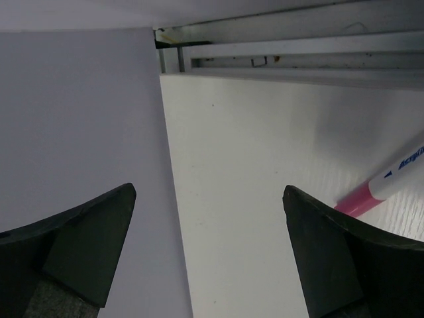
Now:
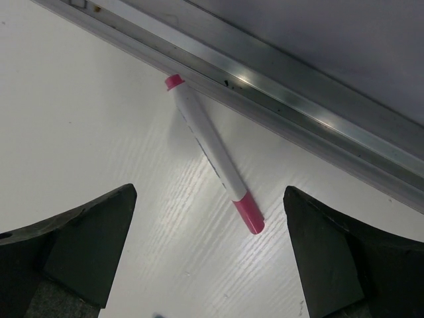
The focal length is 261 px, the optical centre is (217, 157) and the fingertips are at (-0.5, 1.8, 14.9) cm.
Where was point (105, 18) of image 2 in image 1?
[285, 63]
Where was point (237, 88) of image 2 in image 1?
out of view
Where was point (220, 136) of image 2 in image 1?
out of view
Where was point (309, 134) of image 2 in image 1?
out of view
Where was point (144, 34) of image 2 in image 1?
[329, 58]
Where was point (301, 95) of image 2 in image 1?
out of view
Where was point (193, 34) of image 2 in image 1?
[388, 30]
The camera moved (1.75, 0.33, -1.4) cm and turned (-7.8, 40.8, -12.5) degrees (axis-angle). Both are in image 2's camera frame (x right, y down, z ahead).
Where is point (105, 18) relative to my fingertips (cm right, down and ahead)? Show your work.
In image 1: (285, 63)
Lens distortion: too large to triangulate
Estimated depth ~ 17.6 cm
Right of the camera = (x - centre x) * depth / focal length = (105 - 217) * 17.6 / 261 = -7.6 cm
Down from the camera = (y - centre y) * depth / focal length = (18 - 157) * 17.6 / 261 = -9.4 cm
Offset = (right, down, depth) - fingertips = (-7.6, -9.4, 17.6) - (-0.5, 1.8, 14.9) = (-7.1, -11.2, 2.7) cm
Between the fingers? no
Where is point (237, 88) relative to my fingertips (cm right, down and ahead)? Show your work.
In image 1: out of view, so can't triangulate
Estimated depth ~ 16.2 cm
Right of the camera = (x - centre x) * depth / focal length = (237 - 217) * 16.2 / 261 = 1.2 cm
Down from the camera = (y - centre y) * depth / focal length = (88 - 157) * 16.2 / 261 = -4.3 cm
Offset = (right, down, depth) - fingertips = (1.2, -4.3, 16.2) - (-0.5, 1.8, 14.9) = (1.7, -6.1, 1.3) cm
Between the fingers? no
